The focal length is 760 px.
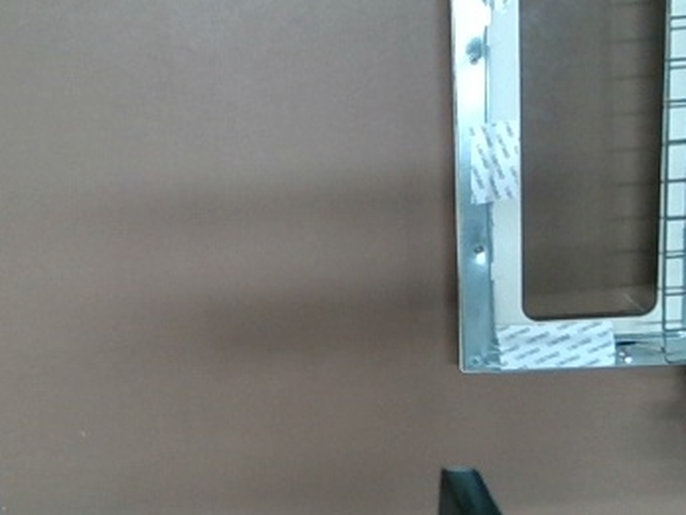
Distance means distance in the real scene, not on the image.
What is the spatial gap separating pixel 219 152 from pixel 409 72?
13.8 cm

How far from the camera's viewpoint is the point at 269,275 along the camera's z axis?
1.749 ft

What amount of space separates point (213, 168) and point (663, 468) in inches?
15.58

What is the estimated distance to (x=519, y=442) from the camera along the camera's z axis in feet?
1.90

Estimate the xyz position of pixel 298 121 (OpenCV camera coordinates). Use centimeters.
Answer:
(-3.1, -9.2, 50.8)

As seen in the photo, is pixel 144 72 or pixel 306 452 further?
pixel 306 452

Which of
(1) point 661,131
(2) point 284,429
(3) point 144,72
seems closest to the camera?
(3) point 144,72

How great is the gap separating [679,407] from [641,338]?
94 millimetres

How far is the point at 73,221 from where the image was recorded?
0.51 m

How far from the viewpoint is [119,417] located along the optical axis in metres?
0.55

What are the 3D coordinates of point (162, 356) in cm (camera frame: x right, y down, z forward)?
(-13.0, 7.1, 54.3)

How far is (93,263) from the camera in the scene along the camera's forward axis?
1.713ft

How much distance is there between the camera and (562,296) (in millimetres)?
552

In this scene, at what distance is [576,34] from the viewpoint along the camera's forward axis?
0.51 meters

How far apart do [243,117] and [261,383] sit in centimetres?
19.1

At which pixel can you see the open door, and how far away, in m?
(485, 227), 0.499 m

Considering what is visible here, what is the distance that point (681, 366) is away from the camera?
1.870ft

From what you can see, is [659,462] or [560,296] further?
[659,462]
